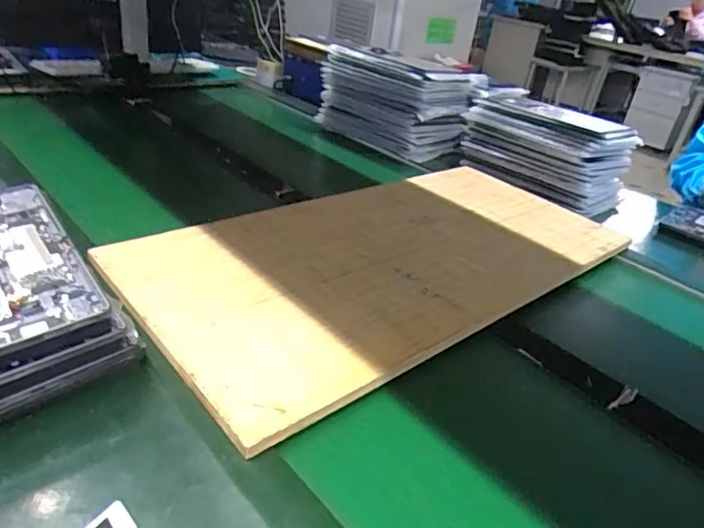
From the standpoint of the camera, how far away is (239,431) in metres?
0.408

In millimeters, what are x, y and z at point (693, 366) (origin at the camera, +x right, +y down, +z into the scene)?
(420, 126, 641)

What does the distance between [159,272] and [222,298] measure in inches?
3.33

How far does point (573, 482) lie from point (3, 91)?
4.216 ft

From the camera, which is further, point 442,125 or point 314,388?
point 442,125

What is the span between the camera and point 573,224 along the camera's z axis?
2.758ft

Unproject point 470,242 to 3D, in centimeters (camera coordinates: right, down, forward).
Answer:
(17.0, -3.1, 74.8)

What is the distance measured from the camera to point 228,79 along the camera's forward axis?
1.491 m

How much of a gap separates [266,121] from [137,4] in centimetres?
37.6

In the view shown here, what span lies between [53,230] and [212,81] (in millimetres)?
1073

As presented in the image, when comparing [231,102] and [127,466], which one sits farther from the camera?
[231,102]

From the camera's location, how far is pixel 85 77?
1.241 m

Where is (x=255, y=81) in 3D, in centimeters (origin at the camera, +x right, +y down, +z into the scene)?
(-27.2, -51.4, 147.0)

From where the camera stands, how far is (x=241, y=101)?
1.370 metres

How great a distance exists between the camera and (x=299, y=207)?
0.765 metres

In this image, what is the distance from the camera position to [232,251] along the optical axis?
64.8 cm

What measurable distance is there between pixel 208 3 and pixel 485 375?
1.261 metres

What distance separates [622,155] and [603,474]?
66.4cm

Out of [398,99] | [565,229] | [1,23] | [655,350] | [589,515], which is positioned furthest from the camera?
[1,23]

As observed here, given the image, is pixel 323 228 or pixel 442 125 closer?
pixel 323 228

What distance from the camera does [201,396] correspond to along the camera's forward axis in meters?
0.440

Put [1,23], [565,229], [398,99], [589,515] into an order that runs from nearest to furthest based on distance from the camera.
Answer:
[589,515] → [565,229] → [398,99] → [1,23]

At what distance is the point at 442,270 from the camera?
0.665 m
